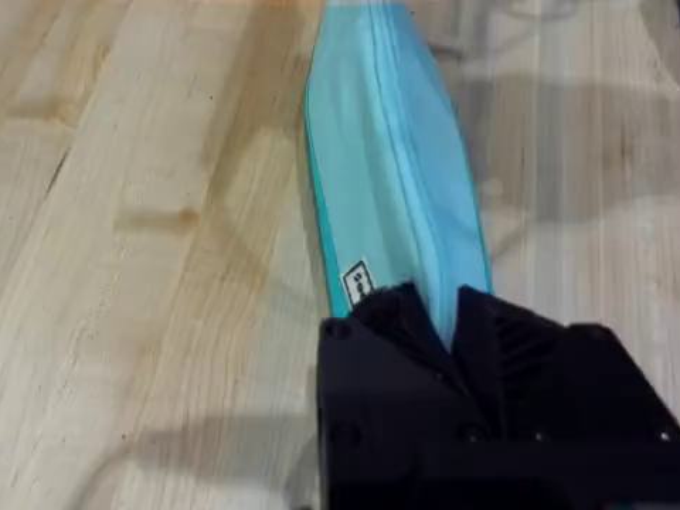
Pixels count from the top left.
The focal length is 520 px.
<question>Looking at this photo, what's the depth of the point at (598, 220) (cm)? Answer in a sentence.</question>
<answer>The photo places the point at (598, 220) at a depth of 31.0 cm.</answer>
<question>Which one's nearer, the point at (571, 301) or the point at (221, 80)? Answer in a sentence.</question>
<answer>Of the point at (571, 301) and the point at (221, 80), the shallower in depth is the point at (571, 301).</answer>
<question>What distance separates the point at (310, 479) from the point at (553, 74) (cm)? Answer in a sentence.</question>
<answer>The vector from the point at (310, 479) to the point at (553, 74) has a length of 29.5 cm.</answer>
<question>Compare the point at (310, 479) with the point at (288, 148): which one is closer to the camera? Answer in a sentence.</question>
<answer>Comparing the point at (310, 479) with the point at (288, 148), the nearer to the camera is the point at (310, 479).</answer>
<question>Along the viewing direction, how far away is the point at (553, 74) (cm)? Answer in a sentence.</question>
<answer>The point at (553, 74) appears at a camera distance of 35.2 cm.</answer>
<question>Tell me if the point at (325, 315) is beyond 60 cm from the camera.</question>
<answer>No</answer>
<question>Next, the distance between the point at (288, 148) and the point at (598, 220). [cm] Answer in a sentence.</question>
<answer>The actual distance between the point at (288, 148) and the point at (598, 220) is close to 18.7 cm.</answer>
